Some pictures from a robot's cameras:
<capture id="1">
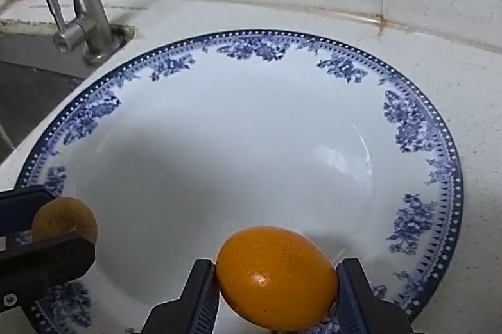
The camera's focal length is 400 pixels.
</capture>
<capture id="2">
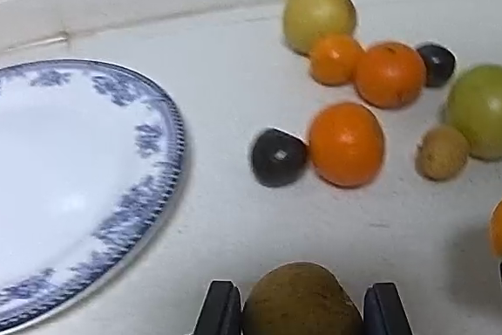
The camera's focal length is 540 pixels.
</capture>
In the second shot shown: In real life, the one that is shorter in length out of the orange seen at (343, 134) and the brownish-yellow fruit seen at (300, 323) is the brownish-yellow fruit.
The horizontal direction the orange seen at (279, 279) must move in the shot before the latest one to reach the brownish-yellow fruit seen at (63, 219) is left.
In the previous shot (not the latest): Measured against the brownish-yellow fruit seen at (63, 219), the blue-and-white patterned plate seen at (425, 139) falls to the right in the image.
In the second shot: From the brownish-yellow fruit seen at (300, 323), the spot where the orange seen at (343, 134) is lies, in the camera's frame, 19 millimetres right, 48 millimetres up and 127 millimetres forward.
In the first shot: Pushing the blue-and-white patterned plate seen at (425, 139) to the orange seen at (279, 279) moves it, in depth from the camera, closer
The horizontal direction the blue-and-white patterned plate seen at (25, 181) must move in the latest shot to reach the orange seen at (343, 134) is right.
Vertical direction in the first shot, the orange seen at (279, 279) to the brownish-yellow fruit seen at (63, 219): up.
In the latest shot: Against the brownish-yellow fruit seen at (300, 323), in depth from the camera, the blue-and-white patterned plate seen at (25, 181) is farther.
